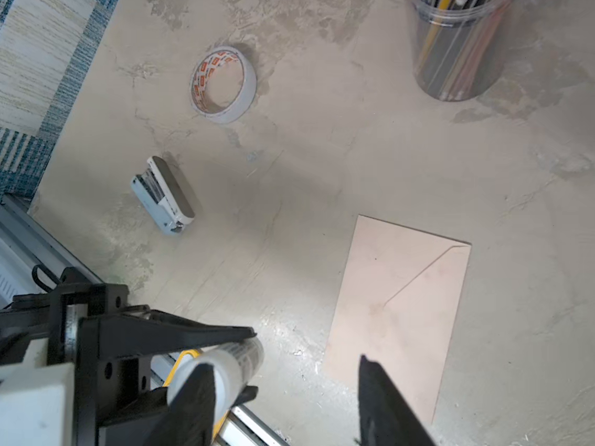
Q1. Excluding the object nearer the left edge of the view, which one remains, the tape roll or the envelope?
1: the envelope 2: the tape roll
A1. 1: the envelope

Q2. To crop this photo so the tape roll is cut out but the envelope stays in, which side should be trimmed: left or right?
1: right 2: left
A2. 2: left

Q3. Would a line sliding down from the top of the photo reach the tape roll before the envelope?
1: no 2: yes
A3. 2: yes

